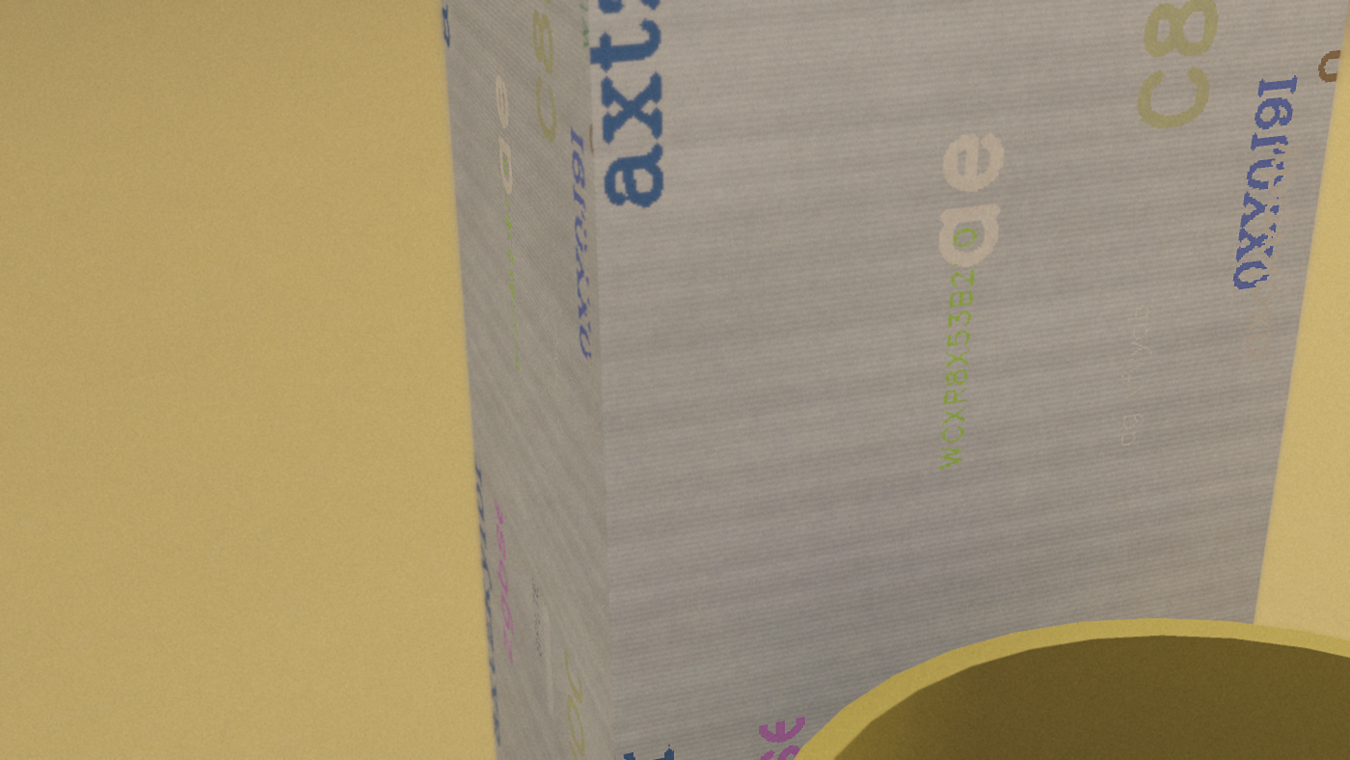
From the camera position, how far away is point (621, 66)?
13.9cm

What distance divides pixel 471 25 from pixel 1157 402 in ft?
0.289

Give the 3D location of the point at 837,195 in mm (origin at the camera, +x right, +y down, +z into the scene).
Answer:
(15, -17, 150)

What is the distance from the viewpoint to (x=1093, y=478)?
0.173 meters

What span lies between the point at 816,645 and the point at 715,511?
0.021m

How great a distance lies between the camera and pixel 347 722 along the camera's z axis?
0.317 meters

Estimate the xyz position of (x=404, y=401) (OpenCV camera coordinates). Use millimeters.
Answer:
(-76, 6, 455)

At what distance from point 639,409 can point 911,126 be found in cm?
3.6

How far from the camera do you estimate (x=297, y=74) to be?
0.819 meters

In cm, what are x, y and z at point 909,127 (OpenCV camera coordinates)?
(2.2, -2.3, 15.0)

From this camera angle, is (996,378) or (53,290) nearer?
(996,378)

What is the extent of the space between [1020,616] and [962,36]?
65 mm

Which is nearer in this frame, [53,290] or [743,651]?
[743,651]

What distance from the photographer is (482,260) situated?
0.203 meters

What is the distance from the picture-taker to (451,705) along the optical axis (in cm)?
32.2

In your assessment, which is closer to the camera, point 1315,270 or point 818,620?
point 818,620

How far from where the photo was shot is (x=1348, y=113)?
72.1 centimetres

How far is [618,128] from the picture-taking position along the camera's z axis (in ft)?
0.462

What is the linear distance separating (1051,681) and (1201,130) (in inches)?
2.20

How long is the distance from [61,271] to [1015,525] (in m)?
0.461

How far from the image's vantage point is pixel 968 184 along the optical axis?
6.06 inches
